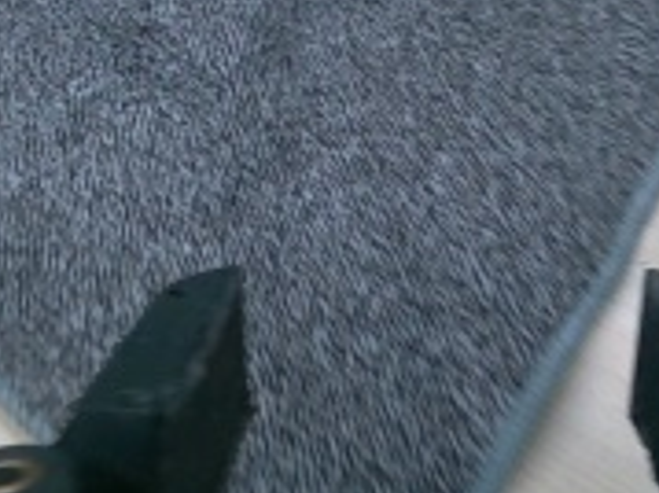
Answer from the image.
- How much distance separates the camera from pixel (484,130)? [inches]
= 8.3
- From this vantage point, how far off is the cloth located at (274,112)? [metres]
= 0.225
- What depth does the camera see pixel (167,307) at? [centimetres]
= 9.2
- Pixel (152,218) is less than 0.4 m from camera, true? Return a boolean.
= True
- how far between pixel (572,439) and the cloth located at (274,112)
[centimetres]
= 11.9
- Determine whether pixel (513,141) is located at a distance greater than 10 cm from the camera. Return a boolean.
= True
